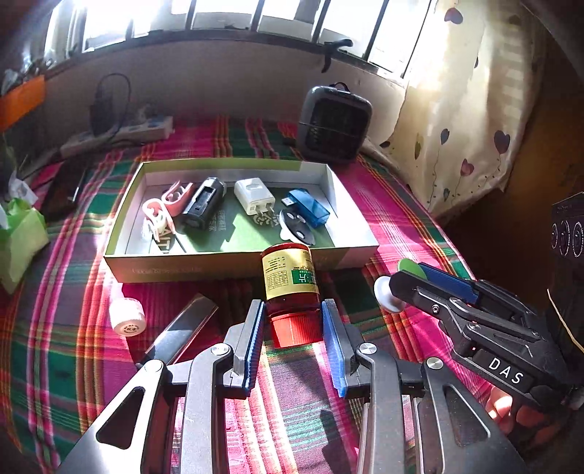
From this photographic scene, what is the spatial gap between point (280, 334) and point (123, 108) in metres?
0.53

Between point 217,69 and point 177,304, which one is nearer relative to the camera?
point 177,304

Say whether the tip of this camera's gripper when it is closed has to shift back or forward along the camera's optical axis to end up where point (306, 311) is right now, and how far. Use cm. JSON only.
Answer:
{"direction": "back", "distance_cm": 1.8}

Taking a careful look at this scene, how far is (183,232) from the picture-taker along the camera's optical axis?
0.656 ft

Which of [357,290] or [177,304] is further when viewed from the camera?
[357,290]

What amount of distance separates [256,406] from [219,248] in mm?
137

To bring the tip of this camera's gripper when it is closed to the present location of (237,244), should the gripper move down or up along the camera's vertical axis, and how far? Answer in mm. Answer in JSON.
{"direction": "up", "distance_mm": 38}

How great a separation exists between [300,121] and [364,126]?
0.11 metres

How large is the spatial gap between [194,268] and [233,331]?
83mm

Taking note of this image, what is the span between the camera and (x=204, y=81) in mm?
351

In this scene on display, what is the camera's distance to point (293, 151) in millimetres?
381

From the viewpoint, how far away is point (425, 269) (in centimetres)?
15.3

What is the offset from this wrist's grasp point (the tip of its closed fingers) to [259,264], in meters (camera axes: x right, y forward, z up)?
(-0.025, 0.046, 0.022)

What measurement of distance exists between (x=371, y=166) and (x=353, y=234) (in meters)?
0.26

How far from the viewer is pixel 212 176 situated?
0.834 feet

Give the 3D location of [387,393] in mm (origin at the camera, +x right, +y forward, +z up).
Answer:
(30, 55, -45)

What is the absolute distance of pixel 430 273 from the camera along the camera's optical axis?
14.9cm

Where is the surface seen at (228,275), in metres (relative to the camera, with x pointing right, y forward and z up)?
(-0.051, 0.177, -0.022)

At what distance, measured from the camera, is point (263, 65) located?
0.36 m

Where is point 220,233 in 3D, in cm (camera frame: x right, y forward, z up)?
(-6.9, 21.1, 1.4)

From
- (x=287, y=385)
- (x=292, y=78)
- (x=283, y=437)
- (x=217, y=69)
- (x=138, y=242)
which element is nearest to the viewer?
(x=283, y=437)

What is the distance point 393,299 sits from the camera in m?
0.14

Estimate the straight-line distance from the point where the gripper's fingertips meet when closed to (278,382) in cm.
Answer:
6.1

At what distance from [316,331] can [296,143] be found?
1.127 feet

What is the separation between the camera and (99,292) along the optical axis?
138 mm

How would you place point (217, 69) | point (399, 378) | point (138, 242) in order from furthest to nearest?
point (217, 69) > point (138, 242) > point (399, 378)

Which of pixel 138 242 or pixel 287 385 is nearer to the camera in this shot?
pixel 287 385
